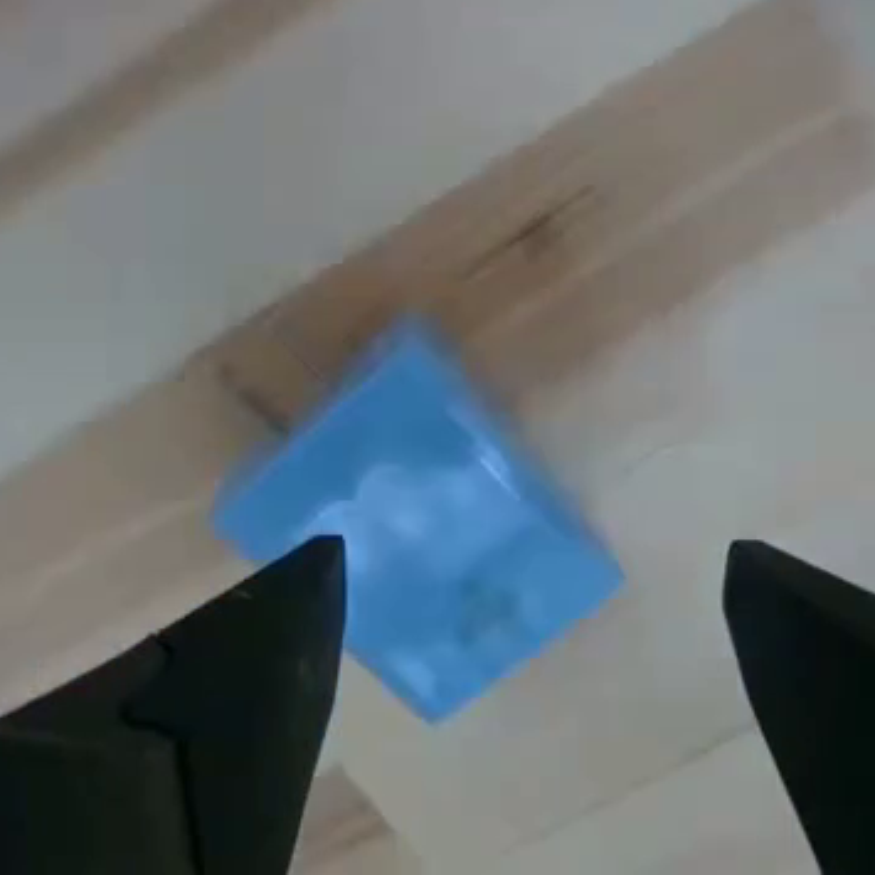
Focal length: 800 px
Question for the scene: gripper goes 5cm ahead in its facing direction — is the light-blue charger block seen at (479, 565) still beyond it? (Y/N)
N

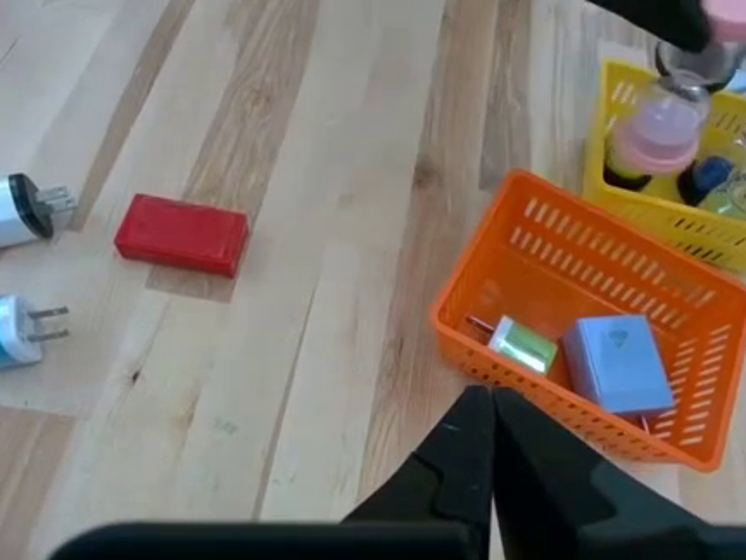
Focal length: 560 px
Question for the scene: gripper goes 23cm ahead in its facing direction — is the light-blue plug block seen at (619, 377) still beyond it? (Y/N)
N

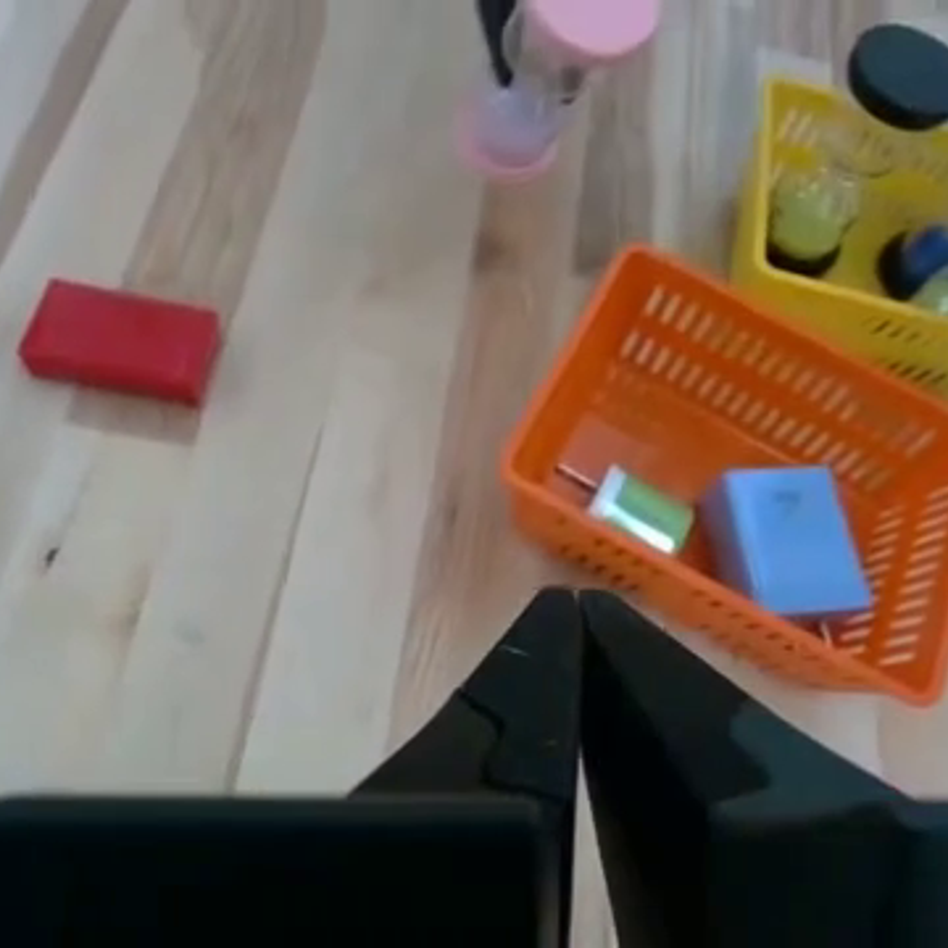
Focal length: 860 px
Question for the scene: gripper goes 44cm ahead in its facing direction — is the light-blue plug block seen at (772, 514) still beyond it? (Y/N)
N

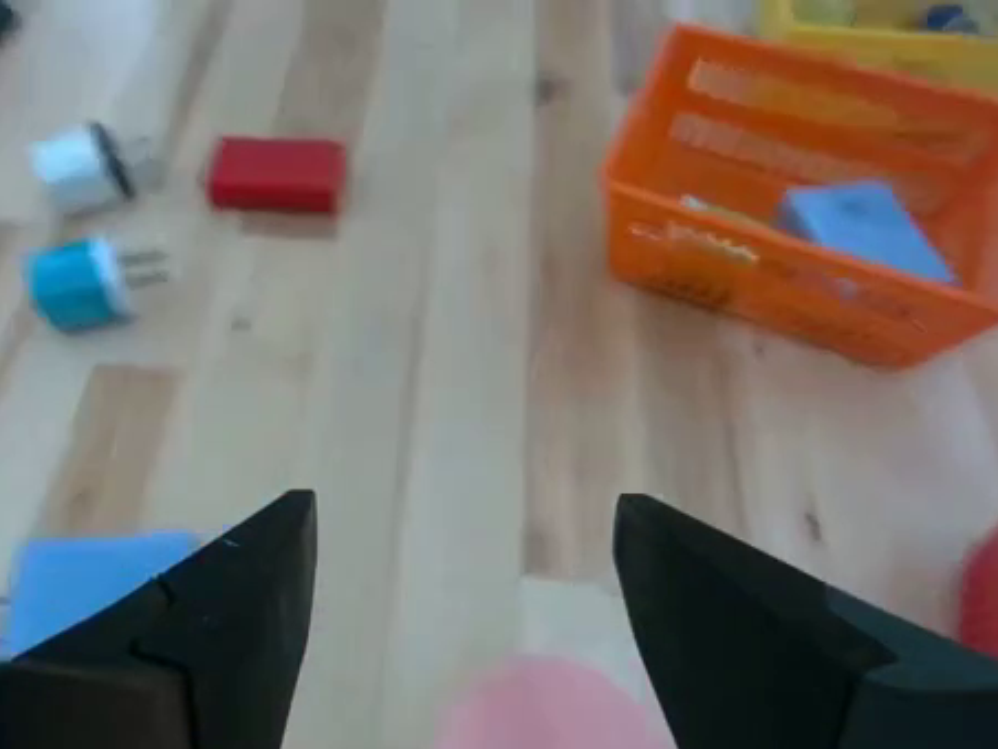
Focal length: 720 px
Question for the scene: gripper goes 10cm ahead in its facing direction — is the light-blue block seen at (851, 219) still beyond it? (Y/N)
Y

